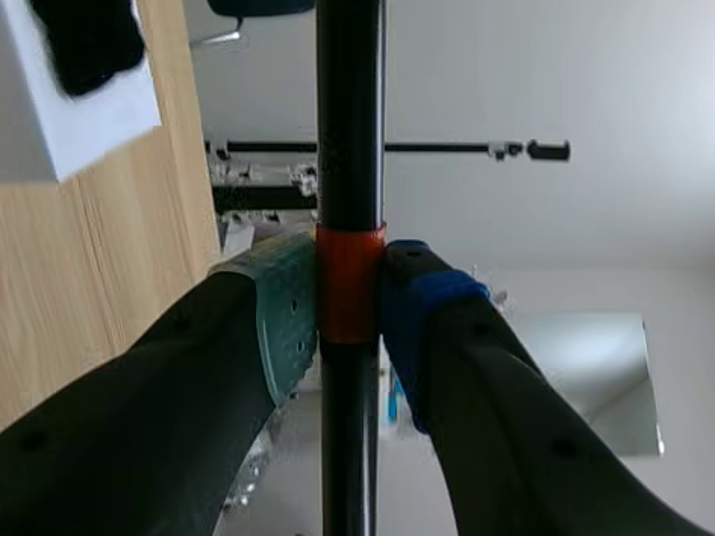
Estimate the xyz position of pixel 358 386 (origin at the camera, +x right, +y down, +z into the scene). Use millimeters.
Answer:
(0, 25, 125)

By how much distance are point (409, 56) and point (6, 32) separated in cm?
146.0

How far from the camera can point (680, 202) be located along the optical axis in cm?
203.1

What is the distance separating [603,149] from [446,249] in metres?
0.90

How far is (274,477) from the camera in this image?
96.23 inches

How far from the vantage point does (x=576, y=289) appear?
2.57 meters

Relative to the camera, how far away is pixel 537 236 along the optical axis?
2390 millimetres

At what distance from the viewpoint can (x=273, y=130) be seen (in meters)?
1.87

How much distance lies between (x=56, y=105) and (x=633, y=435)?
98.15 inches

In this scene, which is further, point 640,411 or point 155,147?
point 640,411

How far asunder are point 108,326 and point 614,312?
241.1 centimetres

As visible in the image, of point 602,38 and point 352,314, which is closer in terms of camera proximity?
point 352,314

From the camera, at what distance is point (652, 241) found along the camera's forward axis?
2.31m

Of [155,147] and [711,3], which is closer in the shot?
[155,147]

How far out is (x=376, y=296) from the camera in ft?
0.40

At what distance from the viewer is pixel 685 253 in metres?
2.35

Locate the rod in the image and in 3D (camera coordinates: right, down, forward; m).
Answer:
[349, 64], at (-0.001, -0.037, 0.105)

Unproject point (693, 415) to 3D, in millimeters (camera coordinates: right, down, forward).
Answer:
(1326, 587, 2257)
